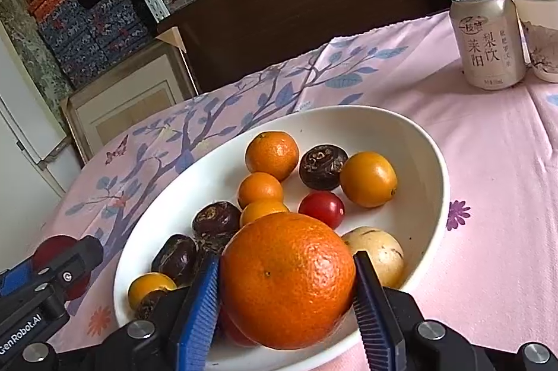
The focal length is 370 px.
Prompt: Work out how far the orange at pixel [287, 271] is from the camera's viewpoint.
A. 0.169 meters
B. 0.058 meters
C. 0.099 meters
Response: C

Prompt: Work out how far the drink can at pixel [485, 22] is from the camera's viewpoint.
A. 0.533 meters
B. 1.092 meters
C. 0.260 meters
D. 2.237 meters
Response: C

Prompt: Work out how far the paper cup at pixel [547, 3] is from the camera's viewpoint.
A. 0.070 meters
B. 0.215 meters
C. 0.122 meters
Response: B

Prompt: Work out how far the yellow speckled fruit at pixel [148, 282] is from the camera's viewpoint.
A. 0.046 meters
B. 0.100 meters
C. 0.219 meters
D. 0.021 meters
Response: C

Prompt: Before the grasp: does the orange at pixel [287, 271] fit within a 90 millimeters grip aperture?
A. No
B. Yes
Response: B

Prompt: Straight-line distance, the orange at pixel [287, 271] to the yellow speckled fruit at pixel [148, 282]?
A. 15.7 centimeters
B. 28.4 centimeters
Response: A

